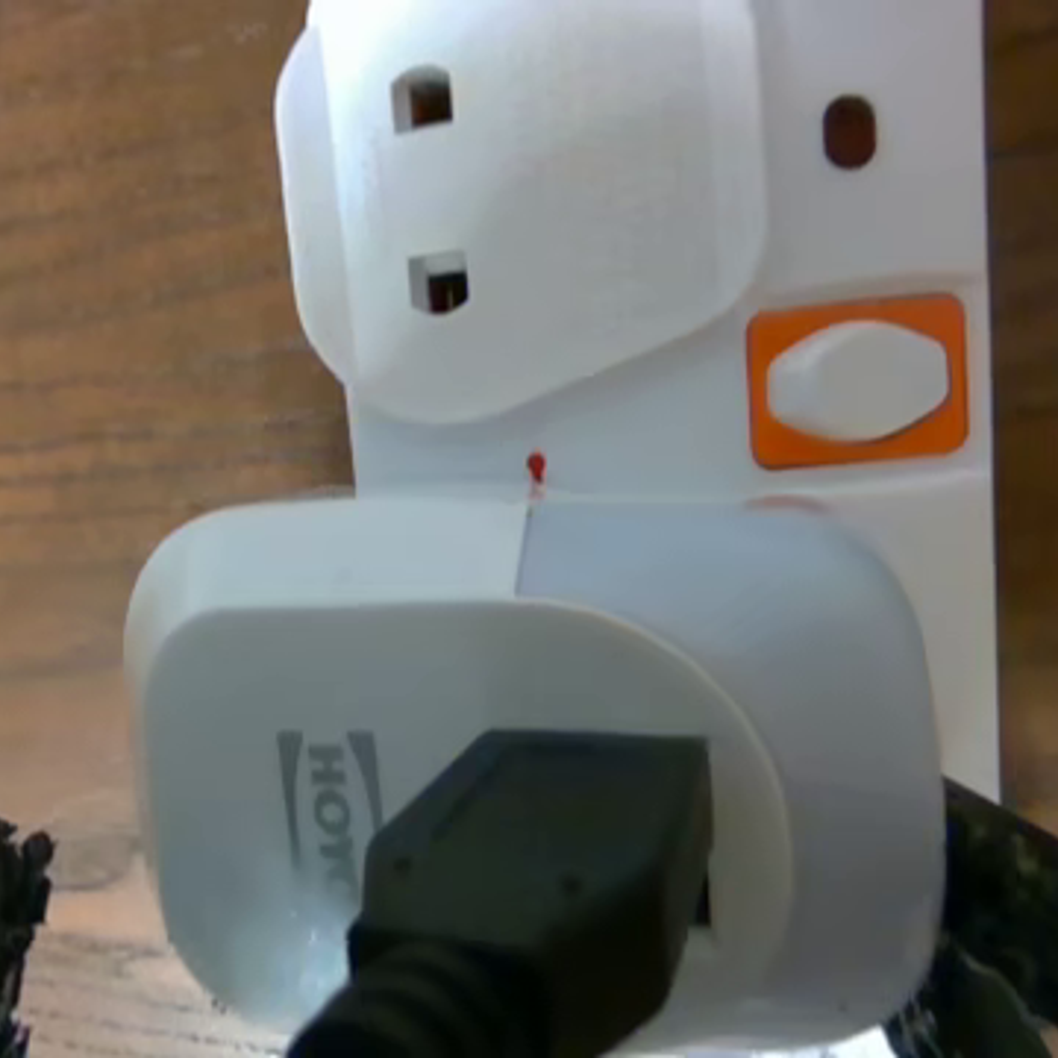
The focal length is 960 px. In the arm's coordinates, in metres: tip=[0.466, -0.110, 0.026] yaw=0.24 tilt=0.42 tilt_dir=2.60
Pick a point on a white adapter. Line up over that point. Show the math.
White adapter: pixel (636, 195)
Spot straight below the gripper: (394, 875)
Offset right in the image: about 0.020 m
Offset up in the image: about 0.066 m
Image right, in the arm's axes = (cos(yaw), sin(yaw)) = (cos(0.24), sin(0.24)) = (0.971, 0.238)
Image up, in the arm's axes = (-sin(yaw), cos(yaw)) = (-0.238, 0.971)
Move = offset right * image right + offset up * image up = 0.020 * (0.971, 0.238) + 0.066 * (-0.238, 0.971) = (0.004, 0.069) m
New position = tip + move = (0.466, -0.110) + (0.004, 0.069) = (0.470, -0.041) m
Length of the move = sqrt(0.004^2 + 0.069^2) = 0.069 m
Lined up already (within 0.02 m)? 0.069 >= 0.02, so no
